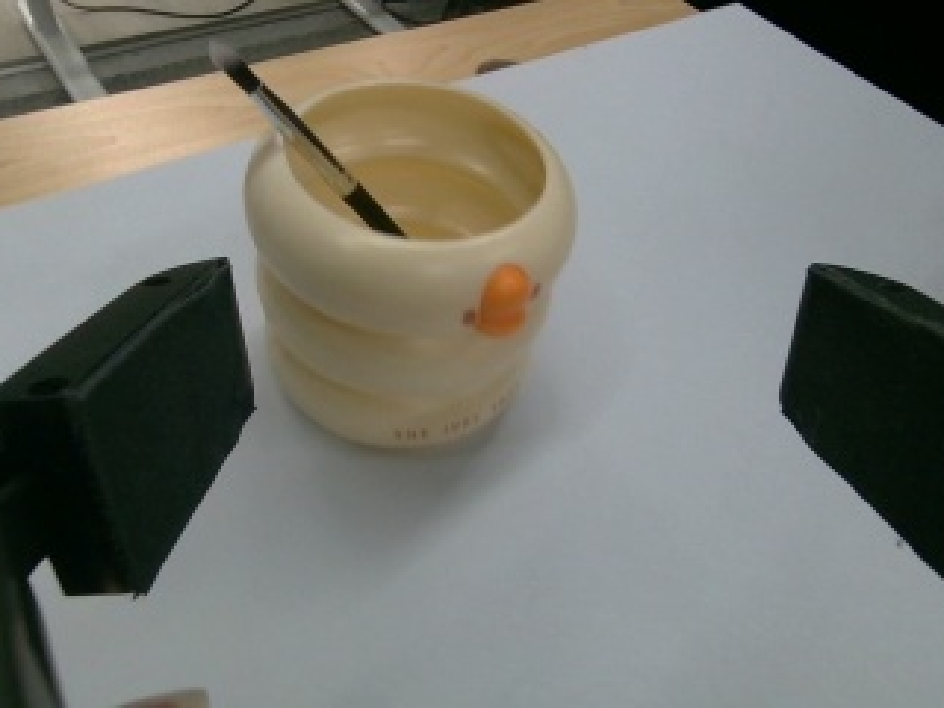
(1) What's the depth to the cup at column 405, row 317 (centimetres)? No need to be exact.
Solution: 17 centimetres.
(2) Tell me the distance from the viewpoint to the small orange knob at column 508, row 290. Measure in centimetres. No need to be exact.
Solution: 17 centimetres.
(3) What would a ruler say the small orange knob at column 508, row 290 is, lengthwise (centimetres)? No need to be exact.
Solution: 2 centimetres.
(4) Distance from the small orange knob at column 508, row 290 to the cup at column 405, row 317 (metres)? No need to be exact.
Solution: 0.03 metres.
